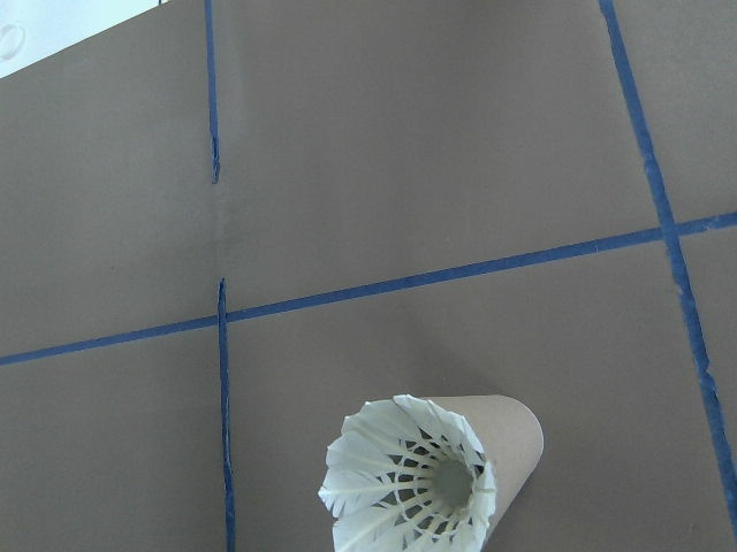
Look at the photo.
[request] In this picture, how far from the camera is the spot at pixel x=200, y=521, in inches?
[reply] ~19.8 in
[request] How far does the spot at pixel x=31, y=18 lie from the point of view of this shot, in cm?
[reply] ~83.6 cm
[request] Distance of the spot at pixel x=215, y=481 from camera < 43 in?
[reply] yes
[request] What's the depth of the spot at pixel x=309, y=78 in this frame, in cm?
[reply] ~54.9 cm
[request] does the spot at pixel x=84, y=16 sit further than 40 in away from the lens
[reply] no
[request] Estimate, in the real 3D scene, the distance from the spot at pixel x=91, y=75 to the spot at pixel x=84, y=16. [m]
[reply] ~0.191 m
